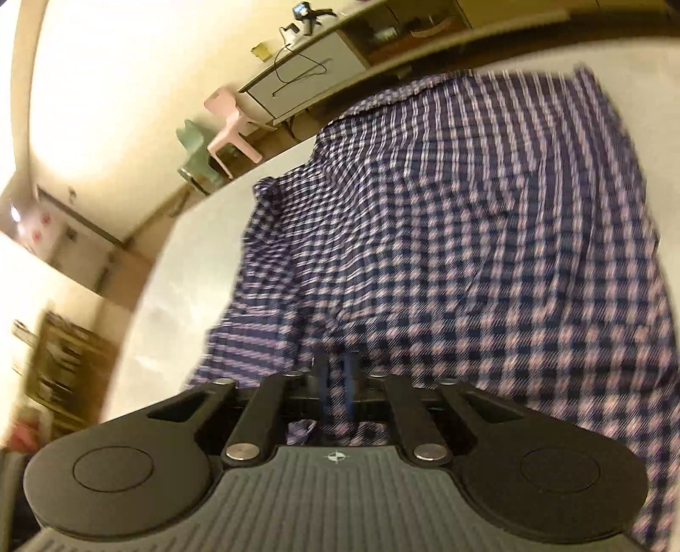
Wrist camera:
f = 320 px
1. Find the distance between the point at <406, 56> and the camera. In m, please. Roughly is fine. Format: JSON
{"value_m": 1.05}
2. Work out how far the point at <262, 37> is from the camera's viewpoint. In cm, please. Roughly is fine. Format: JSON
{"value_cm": 136}
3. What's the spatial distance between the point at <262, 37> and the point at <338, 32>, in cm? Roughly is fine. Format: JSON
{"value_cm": 67}
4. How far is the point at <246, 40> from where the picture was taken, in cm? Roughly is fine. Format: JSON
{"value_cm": 139}
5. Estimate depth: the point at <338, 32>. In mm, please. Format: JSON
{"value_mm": 1032}
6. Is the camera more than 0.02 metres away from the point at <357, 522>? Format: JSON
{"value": true}
